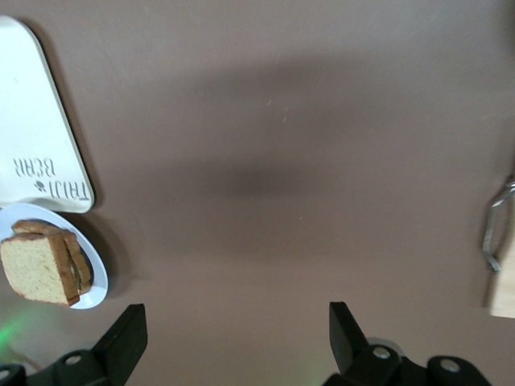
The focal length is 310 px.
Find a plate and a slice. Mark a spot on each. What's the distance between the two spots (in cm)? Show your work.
Plate: pixel (14, 212), depth ≈ 48.9 cm
Slice: pixel (35, 259), depth ≈ 46.4 cm
Difference in the image plane ≈ 8.5 cm
Depth difference = 48.9 − 46.4 = 2.5 cm
Distance = √(difference in the image plane² + depth difference²) = √(8.5² + 2.5²) = 8.9 cm
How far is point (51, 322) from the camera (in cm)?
69.6
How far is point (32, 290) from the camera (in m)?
0.487
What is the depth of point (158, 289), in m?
0.532
